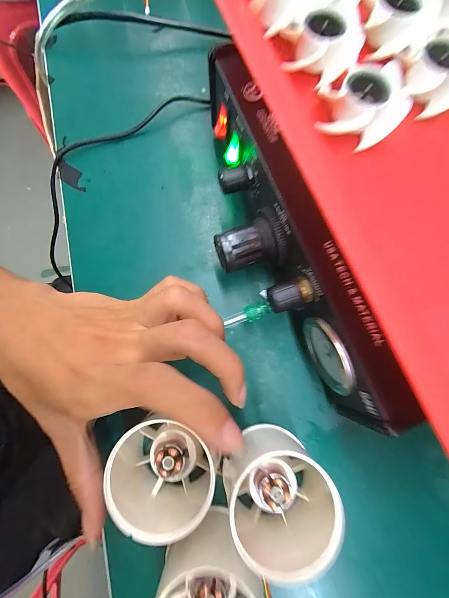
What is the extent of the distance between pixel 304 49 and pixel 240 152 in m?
0.060

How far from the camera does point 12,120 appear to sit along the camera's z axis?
110.1cm

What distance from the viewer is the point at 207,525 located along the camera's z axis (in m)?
0.157

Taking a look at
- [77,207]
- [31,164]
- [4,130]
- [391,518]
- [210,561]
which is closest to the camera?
[210,561]

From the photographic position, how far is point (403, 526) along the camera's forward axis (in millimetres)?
165

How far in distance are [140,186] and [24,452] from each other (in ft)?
0.992

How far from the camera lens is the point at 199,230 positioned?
208mm

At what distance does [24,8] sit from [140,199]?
85.6 cm

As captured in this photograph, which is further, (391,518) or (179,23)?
(179,23)

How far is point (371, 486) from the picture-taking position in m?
0.170

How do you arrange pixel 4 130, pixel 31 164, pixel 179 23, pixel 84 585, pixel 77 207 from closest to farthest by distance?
pixel 77 207
pixel 179 23
pixel 84 585
pixel 4 130
pixel 31 164

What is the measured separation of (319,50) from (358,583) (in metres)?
0.304

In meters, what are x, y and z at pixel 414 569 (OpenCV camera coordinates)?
(0.114, 0.162, 0.160)

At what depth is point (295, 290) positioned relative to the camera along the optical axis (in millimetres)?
147

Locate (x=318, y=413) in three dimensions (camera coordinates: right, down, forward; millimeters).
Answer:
(63, 77, 179)

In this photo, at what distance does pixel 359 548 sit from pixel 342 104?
255mm

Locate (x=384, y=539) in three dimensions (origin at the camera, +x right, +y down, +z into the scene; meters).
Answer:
(0.099, 0.148, 0.165)

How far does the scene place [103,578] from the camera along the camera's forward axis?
2.299 ft

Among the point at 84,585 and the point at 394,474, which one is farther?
the point at 84,585

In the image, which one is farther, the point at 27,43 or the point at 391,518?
the point at 27,43

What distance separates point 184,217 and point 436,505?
25.6 centimetres

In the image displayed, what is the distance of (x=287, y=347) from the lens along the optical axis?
0.189 meters

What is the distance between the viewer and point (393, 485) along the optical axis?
169 mm
